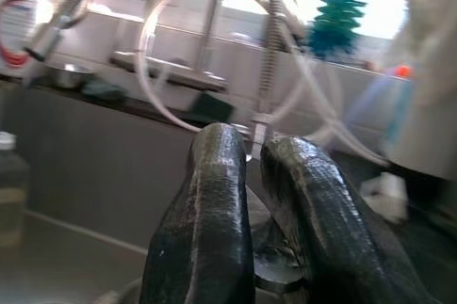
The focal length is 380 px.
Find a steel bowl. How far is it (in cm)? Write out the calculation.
Position in the image: (65, 74)
Opposite edges: (48, 75), (93, 75)
Size in the image = 93 - 48 = 45 px
Actual size ≈ 7.0 cm
Depth = focal length · actual size / size in the image = 380 · 7.0 / 45 = 59.1 cm
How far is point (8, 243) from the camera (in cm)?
54.3
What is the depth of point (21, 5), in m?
0.578
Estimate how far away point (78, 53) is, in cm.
62.5
